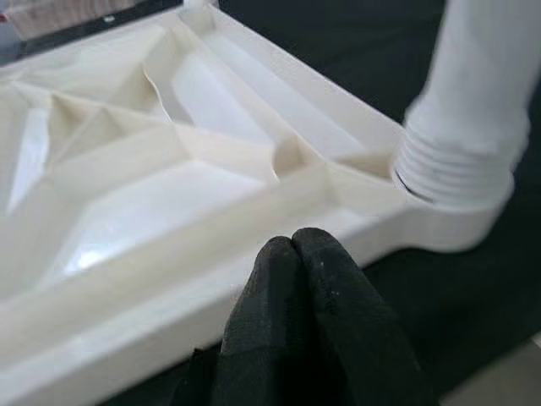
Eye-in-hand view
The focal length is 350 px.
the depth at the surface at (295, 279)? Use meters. Maybe 0.072m.
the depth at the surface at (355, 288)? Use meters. Maybe 0.068m.
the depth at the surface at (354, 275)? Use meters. Maybe 0.072m.
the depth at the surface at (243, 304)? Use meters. Maybe 0.071m.
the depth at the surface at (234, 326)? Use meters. Maybe 0.067m.
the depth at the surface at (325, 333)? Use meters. Maybe 0.063m.
